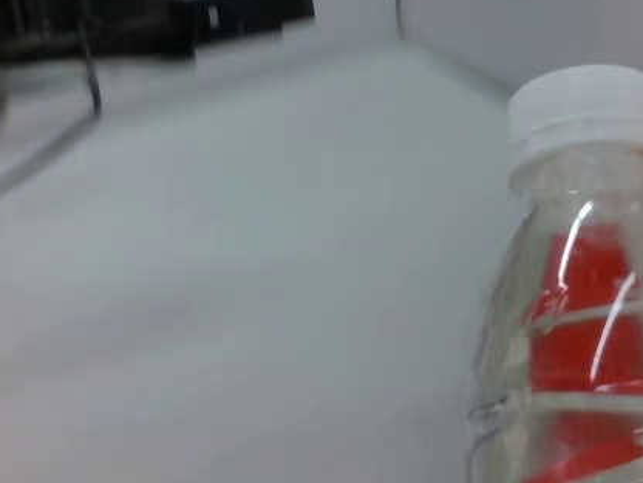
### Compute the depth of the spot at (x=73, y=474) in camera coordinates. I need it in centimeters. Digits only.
50.5

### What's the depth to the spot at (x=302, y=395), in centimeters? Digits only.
53.6

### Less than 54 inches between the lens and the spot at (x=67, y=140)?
yep

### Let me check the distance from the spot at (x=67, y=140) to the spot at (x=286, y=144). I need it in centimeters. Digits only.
19.4

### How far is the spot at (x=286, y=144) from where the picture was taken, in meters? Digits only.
0.856

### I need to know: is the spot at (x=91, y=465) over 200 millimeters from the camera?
yep

